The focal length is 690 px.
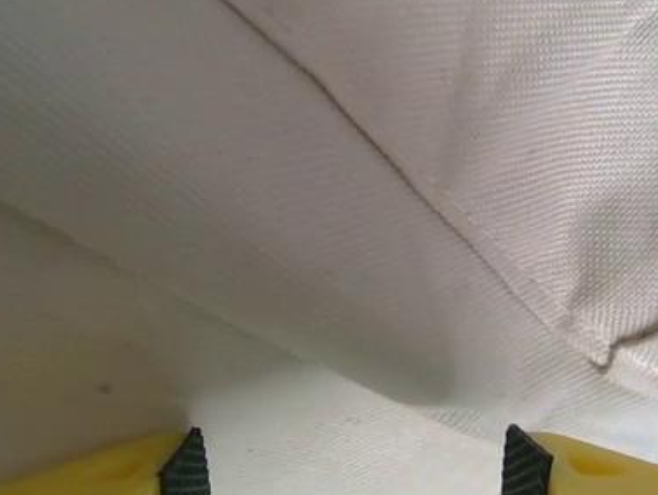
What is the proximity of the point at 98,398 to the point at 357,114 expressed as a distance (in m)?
0.05

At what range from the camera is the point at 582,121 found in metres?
0.10

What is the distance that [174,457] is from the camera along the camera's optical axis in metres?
0.09

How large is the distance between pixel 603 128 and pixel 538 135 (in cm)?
1.1

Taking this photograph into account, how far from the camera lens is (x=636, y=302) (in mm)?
108

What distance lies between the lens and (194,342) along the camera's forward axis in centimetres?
9.6

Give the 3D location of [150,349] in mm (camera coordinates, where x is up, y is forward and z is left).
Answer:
(-14, 93, 24)

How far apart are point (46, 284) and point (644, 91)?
88 mm

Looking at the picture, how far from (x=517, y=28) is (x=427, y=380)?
5.7 cm

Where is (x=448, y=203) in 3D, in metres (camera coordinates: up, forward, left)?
(0.006, 0.097, -0.017)

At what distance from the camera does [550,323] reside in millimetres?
109

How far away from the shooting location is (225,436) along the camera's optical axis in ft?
0.34

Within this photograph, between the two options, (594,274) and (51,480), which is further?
(594,274)

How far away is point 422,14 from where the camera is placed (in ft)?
0.28

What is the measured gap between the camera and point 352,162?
0.294 feet

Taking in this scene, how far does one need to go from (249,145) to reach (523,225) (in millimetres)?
44

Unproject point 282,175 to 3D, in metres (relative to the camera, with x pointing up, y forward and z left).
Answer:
(0.009, 0.085, 0.006)

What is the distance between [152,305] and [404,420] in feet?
0.17

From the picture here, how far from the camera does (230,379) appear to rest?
0.330ft

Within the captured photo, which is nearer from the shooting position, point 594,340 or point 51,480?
point 51,480
